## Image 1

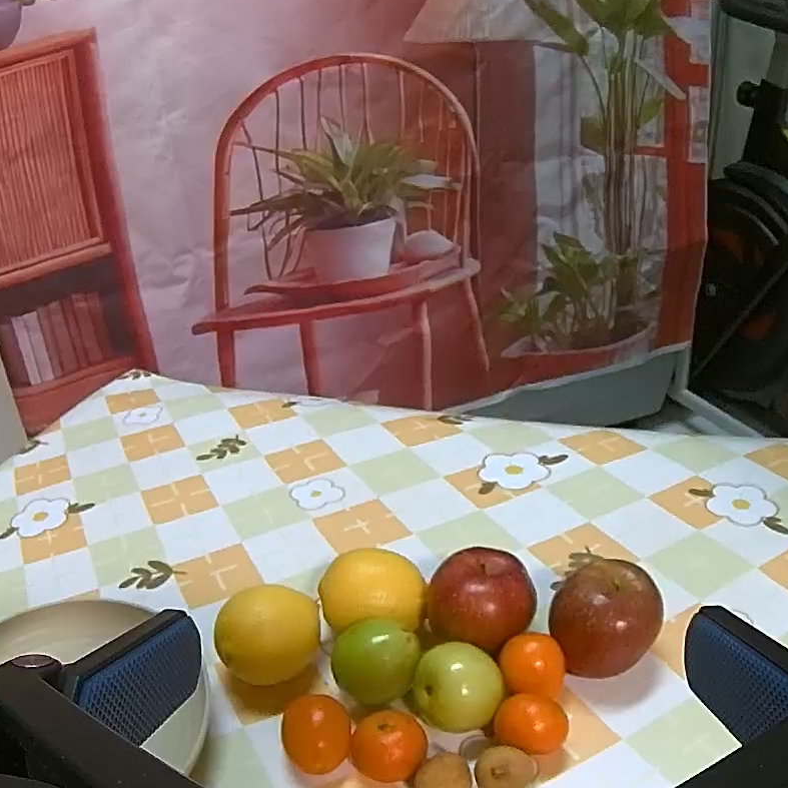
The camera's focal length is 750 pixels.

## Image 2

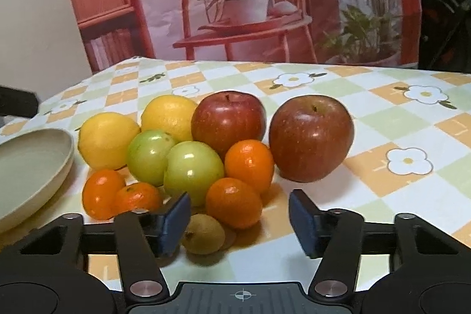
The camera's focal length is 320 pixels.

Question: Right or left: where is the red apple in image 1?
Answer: Right.

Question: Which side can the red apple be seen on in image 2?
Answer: Right.

